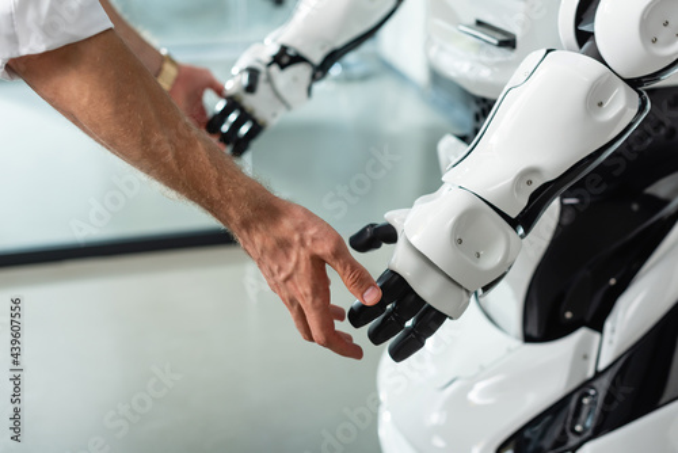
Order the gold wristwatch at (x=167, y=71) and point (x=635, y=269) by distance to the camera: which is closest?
Point (x=635, y=269).

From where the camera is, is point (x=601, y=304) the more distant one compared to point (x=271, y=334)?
No.

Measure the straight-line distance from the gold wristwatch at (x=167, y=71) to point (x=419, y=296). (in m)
0.56 m.

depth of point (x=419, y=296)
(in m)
1.18 m.

